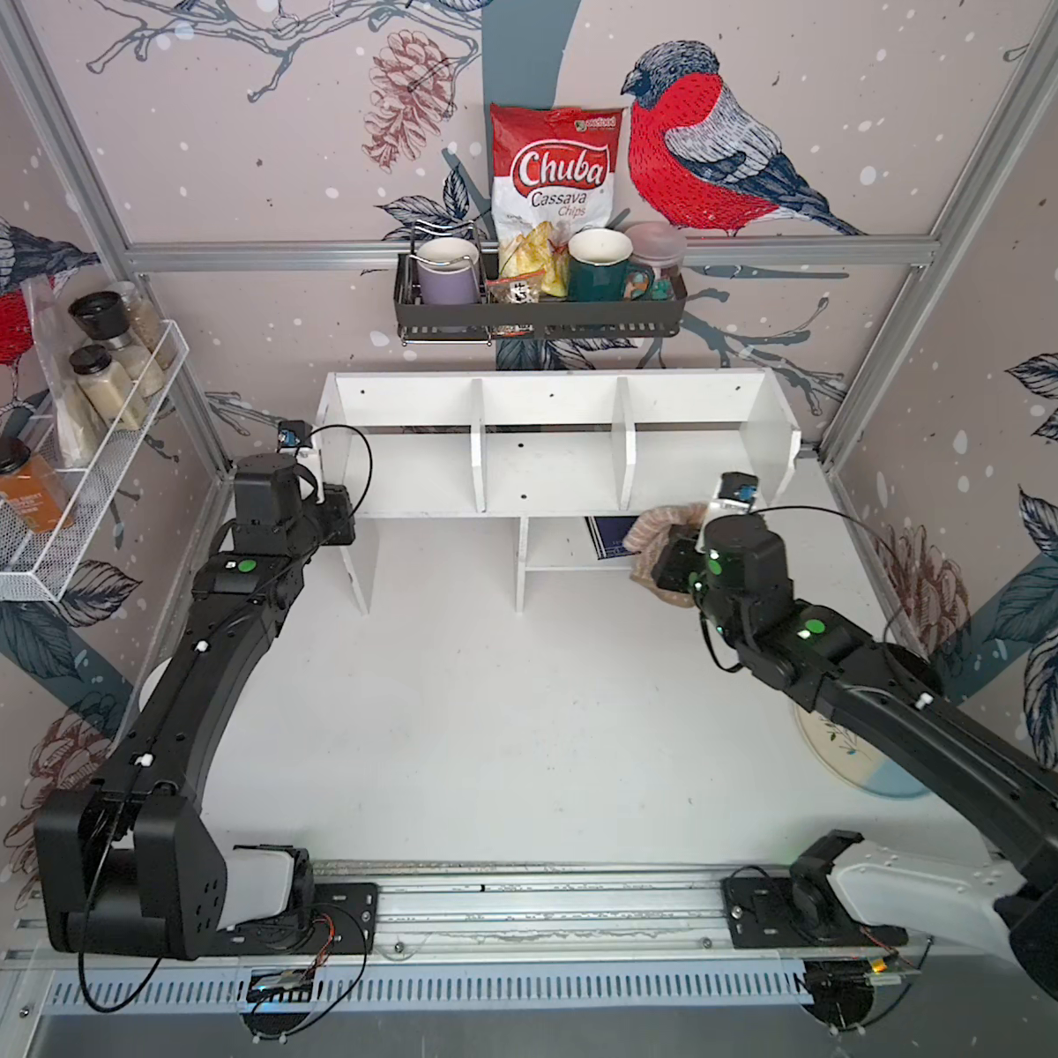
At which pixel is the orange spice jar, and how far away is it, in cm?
(33, 490), 67.4 cm
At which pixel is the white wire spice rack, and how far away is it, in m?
(19, 557), 0.698 m
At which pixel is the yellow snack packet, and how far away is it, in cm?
(534, 262), 86.1 cm
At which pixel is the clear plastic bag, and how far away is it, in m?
(79, 432), 0.716 m
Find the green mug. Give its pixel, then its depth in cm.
(600, 266), 81.6 cm
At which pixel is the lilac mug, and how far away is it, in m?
(449, 265), 0.805 m
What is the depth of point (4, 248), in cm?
74.7
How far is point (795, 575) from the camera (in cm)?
106.5
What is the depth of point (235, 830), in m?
0.810
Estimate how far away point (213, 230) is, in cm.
93.3
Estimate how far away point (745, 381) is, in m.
0.841
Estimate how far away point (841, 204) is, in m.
0.931
